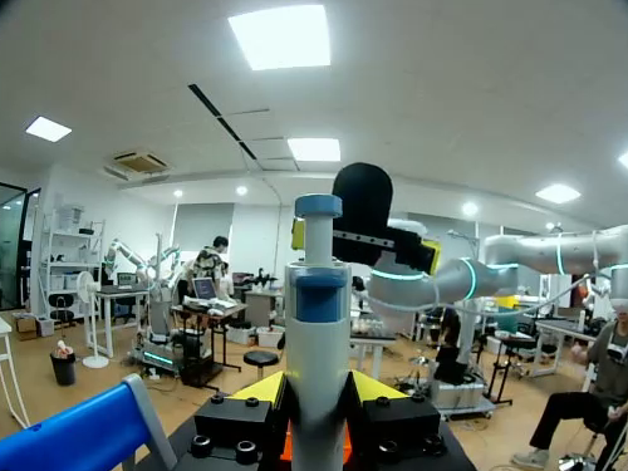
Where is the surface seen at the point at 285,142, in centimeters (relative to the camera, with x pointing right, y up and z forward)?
(-33.6, 113.1, 307.8)

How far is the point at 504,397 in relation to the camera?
1856 millimetres

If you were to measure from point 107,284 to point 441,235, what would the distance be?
6762 mm

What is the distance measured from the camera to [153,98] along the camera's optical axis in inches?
75.87

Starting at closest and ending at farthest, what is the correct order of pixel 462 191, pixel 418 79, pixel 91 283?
pixel 418 79
pixel 91 283
pixel 462 191

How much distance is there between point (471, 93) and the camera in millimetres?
1661

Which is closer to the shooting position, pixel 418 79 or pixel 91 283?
pixel 418 79

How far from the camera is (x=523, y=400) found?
5.613 feet

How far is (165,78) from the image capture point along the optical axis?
1.682 m

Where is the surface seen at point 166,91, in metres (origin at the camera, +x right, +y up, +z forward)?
(-1.283, 1.339, 1.853)

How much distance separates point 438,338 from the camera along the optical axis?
404.6 cm

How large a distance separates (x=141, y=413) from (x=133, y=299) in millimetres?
4765

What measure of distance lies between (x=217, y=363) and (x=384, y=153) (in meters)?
3.161

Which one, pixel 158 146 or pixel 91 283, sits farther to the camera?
pixel 158 146

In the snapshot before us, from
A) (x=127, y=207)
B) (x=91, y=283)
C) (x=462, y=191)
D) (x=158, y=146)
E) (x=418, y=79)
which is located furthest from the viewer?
(x=127, y=207)

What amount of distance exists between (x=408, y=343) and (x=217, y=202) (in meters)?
4.733

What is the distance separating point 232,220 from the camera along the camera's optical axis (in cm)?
537.5

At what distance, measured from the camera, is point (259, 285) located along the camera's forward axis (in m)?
4.521

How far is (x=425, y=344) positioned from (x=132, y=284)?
491.2 cm

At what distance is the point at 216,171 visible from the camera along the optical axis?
13.300 feet

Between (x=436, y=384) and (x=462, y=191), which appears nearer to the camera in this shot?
(x=436, y=384)

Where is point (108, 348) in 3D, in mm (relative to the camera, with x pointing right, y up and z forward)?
(-2321, -1157, 2123)

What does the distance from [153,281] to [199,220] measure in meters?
3.084
